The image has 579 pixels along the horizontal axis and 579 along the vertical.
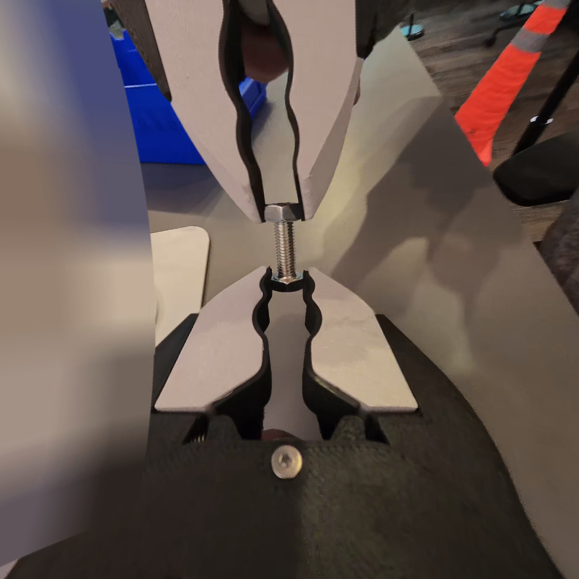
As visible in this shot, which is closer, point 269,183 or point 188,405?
point 188,405

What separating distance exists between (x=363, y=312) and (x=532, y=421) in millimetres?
149

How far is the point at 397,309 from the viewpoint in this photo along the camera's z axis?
200 mm

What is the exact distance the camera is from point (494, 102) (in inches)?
45.37

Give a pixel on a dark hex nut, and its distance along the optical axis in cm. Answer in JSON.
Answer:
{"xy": [286, 283], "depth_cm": 12.2}

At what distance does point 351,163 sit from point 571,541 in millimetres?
334

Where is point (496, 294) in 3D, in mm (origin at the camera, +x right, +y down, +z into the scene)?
(159, 4, 191)

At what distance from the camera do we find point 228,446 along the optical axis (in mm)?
51

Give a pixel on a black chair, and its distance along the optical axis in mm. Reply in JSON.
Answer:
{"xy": [542, 177], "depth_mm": 277}

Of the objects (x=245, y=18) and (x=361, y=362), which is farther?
(x=245, y=18)

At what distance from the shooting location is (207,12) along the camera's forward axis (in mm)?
80

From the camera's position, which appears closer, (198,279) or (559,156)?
(198,279)

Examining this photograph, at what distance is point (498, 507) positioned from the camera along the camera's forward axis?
0.046 m

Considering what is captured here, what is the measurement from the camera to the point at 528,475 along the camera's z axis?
0.455 ft

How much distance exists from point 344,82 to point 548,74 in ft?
8.568

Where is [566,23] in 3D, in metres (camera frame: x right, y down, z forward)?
(2.054, -1.971, 1.853)

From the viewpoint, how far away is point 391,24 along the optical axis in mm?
169

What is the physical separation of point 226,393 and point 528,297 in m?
0.230

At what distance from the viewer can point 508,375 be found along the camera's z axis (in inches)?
6.45

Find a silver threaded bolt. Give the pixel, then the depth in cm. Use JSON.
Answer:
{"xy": [283, 247], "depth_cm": 11.8}

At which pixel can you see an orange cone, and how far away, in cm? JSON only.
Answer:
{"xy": [510, 75], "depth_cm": 106.5}
